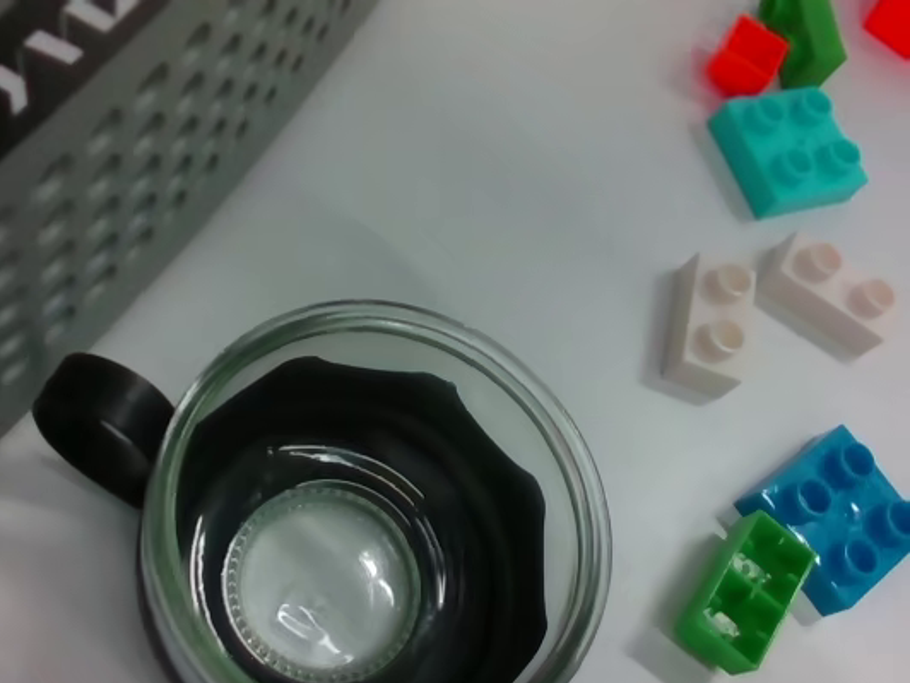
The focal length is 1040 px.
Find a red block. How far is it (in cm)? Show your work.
Pixel: (744, 67)
Endpoints: (722, 45), (772, 78)
Size in pixels = √((772 - 722)² + (78 - 45)²) = 60 px
Actual size ≈ 1.6 cm
Distance from the camera = focal length × actual size / size in pixels = 1040 × 1.6 / 60 = 27.7 cm
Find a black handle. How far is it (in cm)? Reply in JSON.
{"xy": [98, 411], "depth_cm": 17.7}
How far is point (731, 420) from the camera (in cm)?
24.9
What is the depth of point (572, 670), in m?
0.16
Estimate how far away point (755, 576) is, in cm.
22.2
